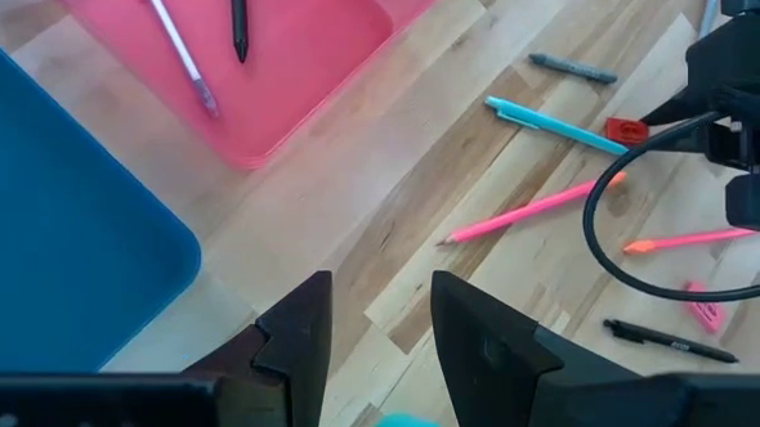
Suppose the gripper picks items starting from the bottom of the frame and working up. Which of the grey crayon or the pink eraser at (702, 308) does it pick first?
the pink eraser
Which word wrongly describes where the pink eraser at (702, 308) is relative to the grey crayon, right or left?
left
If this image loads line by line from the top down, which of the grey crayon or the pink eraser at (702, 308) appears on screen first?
the grey crayon
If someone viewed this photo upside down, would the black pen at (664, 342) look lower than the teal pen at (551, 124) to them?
no
